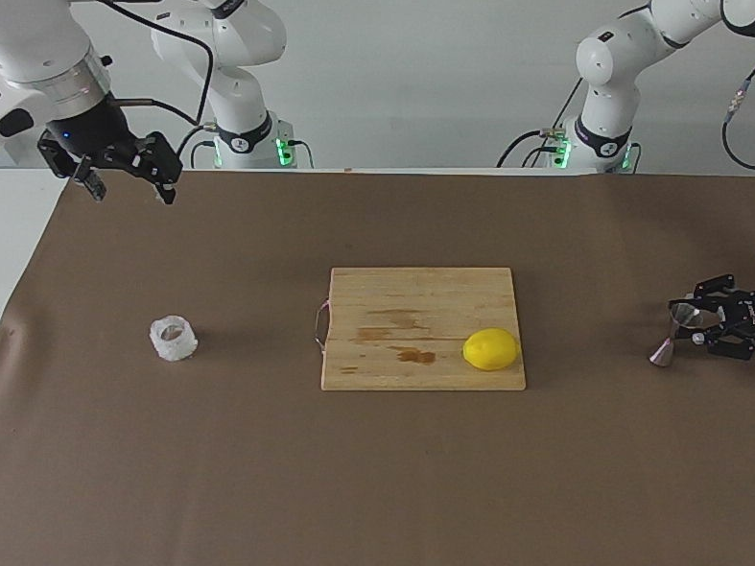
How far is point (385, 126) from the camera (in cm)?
193.9
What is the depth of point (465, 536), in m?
0.83
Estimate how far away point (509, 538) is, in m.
0.82
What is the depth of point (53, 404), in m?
0.93
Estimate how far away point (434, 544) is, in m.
0.82
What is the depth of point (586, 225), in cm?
117.1
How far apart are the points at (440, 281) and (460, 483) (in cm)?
36.0
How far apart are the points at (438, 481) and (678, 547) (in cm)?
34.3
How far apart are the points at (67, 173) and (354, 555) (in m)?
0.62
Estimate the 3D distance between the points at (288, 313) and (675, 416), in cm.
66.4
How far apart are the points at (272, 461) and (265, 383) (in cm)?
13.3
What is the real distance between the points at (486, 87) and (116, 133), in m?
1.38
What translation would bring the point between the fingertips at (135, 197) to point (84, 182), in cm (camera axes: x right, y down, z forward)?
-4.6, -1.3, -3.3
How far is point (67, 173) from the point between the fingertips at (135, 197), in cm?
7.8
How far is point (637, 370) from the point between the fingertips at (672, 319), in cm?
11.1
